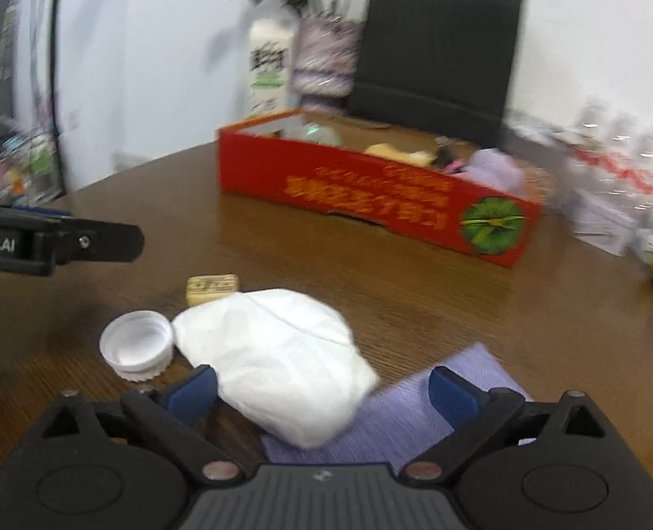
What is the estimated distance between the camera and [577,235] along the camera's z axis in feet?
1.340

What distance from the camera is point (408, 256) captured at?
291 millimetres

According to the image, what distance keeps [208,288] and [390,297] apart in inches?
4.81

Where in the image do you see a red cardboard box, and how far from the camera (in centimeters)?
(370, 199), 31.3 centimeters

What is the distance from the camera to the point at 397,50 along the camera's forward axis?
17.95 inches

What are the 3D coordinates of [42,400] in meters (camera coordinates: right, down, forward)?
(-0.154, 0.070, 0.128)

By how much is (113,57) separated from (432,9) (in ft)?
3.524

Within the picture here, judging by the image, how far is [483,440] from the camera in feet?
0.205

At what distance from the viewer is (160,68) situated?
0.816m

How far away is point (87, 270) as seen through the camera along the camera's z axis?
227 mm

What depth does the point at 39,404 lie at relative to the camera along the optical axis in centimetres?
12.5

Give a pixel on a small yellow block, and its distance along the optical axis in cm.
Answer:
(212, 288), 20.5 cm

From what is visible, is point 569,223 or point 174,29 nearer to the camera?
point 569,223

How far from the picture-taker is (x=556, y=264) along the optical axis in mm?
324

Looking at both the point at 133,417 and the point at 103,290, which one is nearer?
the point at 133,417

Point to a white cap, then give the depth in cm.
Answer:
(137,343), 15.8 cm

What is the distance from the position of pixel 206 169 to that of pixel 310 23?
30.9 centimetres

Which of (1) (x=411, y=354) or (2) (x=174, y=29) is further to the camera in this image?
(2) (x=174, y=29)

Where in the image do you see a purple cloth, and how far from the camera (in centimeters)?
(416,413), 15.4 centimeters

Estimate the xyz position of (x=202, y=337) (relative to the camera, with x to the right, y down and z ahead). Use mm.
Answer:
(-57, 33, 149)

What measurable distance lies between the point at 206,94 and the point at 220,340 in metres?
0.845
